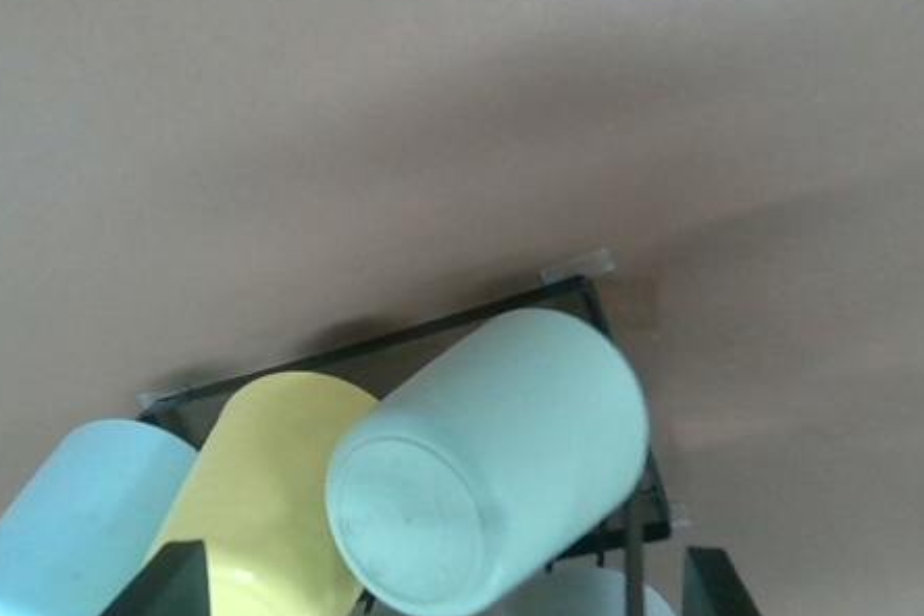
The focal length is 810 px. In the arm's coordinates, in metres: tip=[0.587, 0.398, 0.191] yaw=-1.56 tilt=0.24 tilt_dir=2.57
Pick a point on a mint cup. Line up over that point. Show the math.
Mint cup: at (492, 460)
Spot straight below the gripper: (481, 467)
Offset right in the picture ≈ 0.002 m
Offset up in the picture ≈ -0.001 m
Picture right, in the arm's axes = (cos(yaw), sin(yaw)) = (cos(-1.56), sin(-1.56)) = (0.011, -1.000)
Picture up, in the arm's axes = (-sin(yaw), cos(yaw)) = (1.000, 0.011)
Move = offset right * picture right + offset up * picture up = 0.002 * (0.011, -1.000) + (-0.001) * (1.000, 0.011) = (-0.001, -0.002) m
New position = tip + move = (0.587, 0.398) + (-0.001, -0.002) = (0.586, 0.396) m
Length of the move = sqrt((-0.001)^2 + (-0.002)^2) = 0.002 m
Lined up to begin with (within 0.02 m)? 0.002 < 0.02, so yes
